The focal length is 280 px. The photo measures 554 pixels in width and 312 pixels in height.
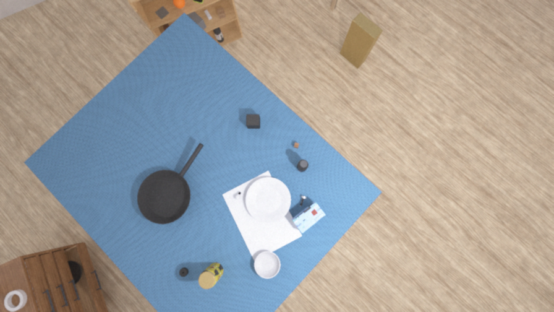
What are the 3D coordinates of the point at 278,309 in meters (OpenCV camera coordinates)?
(0.012, 1.149, 2.064)

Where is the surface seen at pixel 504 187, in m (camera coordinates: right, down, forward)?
(1.772, 0.243, 2.152)

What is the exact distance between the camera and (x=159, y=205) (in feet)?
4.137

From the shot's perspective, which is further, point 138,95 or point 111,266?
point 111,266

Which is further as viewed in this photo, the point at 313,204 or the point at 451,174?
the point at 451,174

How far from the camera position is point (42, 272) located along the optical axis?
1.730 metres

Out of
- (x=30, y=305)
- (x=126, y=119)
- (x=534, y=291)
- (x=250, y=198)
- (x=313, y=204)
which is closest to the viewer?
(x=313, y=204)

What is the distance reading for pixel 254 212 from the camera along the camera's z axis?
123.1cm

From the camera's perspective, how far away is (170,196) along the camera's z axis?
4.153ft

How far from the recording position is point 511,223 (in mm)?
2111

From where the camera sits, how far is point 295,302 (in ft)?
6.787

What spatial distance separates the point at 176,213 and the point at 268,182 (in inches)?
17.38

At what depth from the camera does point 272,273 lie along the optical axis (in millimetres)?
1190

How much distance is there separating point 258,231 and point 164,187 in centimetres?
47.9

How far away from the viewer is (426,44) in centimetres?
234.0

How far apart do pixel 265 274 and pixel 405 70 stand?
2011mm

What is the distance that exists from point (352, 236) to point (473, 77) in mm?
1651

